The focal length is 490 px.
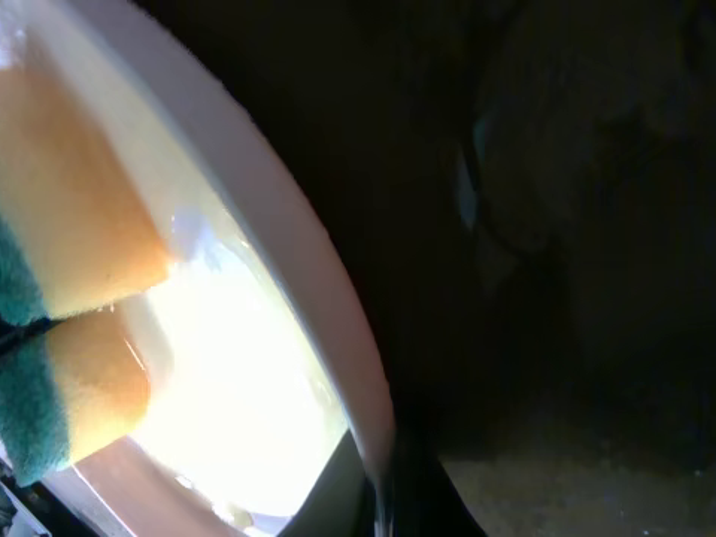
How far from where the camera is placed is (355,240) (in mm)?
86

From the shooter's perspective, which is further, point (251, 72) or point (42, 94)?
point (42, 94)

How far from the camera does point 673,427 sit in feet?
0.211

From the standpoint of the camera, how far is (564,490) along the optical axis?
8.1cm

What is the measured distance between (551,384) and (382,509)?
33 mm

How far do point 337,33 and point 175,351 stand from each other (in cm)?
10.5

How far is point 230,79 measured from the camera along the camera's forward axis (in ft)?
0.284

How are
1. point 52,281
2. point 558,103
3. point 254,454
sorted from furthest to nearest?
point 254,454 > point 52,281 > point 558,103

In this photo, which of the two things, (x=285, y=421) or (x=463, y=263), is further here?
(x=285, y=421)

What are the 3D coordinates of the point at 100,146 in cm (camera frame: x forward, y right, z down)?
(11.4, -5.9, -2.8)

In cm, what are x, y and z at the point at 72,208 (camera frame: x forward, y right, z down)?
(11.1, -6.4, -1.4)

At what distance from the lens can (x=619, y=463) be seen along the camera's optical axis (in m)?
0.072

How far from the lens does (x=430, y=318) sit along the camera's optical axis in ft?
0.271

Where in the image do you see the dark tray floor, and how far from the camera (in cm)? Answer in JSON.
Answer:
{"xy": [658, 299], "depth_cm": 5.8}

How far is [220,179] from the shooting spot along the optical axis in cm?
7.7

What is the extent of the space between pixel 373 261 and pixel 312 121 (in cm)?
2.6

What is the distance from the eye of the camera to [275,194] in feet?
0.263
